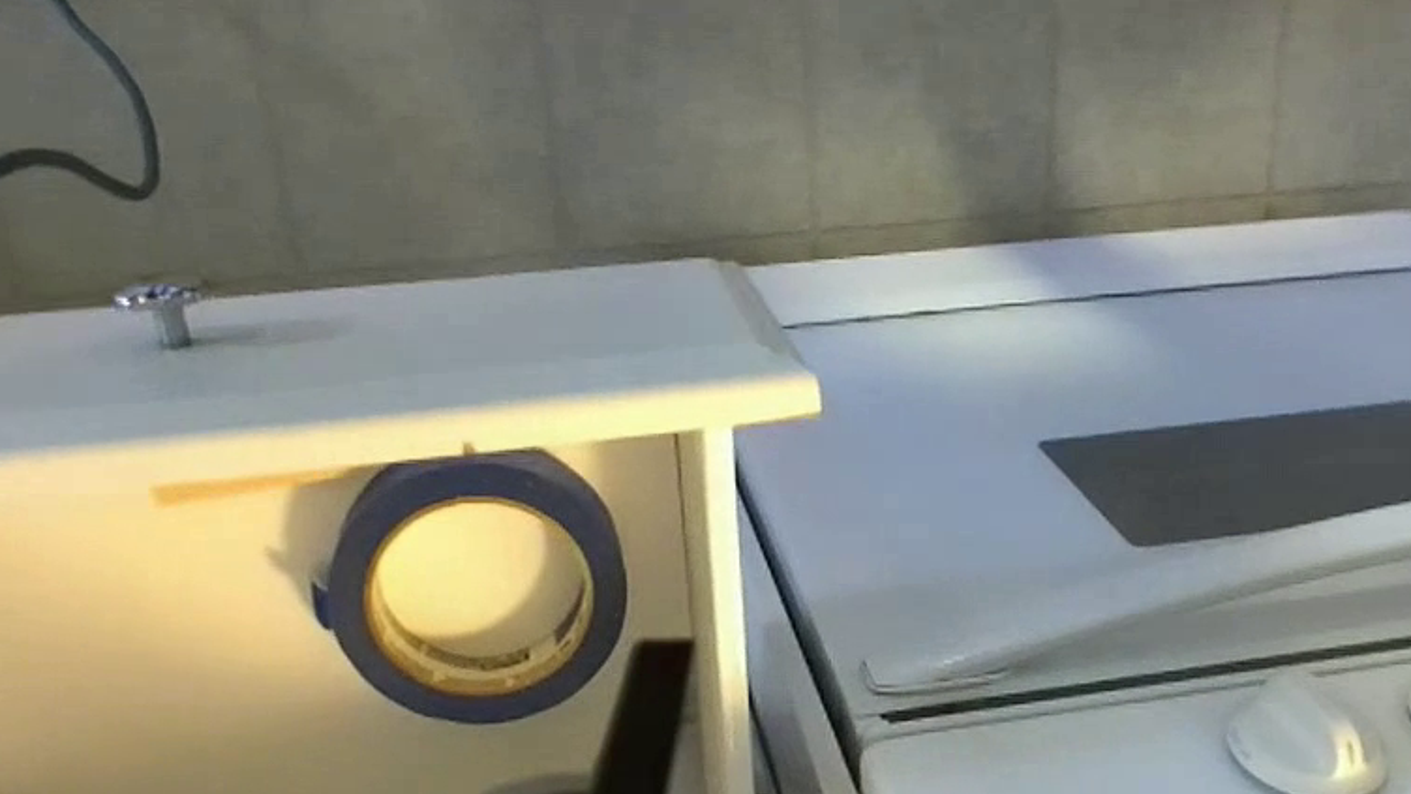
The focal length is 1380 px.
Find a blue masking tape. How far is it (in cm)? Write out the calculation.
Location: (479, 689)
Edge pixels: (316, 606), (626, 575)
Size in pixels = sqrt((626 - 316)**2 + (606 - 575)**2) = 312 px
True size ~ 11.0 cm
Distance = focal length * true size / size in pixels = 1380 * 11.0 / 312 = 48.7 cm
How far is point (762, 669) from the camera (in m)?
0.620
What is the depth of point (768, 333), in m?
0.421
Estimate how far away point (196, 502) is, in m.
0.492
